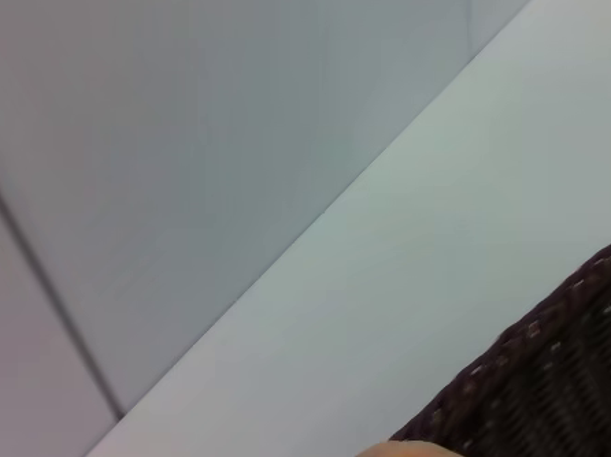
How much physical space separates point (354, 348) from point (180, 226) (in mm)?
134

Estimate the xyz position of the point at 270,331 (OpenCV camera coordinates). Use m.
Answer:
(-0.022, 0.067, 0.541)

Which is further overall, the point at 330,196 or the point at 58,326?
the point at 330,196

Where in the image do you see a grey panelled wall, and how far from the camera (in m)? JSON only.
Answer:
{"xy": [184, 110], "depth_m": 0.439}

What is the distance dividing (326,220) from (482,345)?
5.90 inches

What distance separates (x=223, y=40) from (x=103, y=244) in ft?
0.407

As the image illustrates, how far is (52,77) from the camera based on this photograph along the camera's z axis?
0.369m

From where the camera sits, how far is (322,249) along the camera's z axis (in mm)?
580

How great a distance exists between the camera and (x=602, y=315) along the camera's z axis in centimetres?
43.3

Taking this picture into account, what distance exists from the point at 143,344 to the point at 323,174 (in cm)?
16.9

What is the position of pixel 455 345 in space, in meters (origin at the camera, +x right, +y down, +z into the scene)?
(0.091, 0.071, 0.506)

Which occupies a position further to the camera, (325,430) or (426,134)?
(426,134)

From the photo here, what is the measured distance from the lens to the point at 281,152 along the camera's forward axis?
0.521 metres

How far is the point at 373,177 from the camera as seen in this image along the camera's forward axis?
0.621 meters

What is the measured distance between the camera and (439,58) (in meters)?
0.635

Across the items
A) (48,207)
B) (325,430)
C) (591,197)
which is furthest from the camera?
(591,197)

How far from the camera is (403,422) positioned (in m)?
0.477

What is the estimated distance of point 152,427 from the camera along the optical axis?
50.8cm
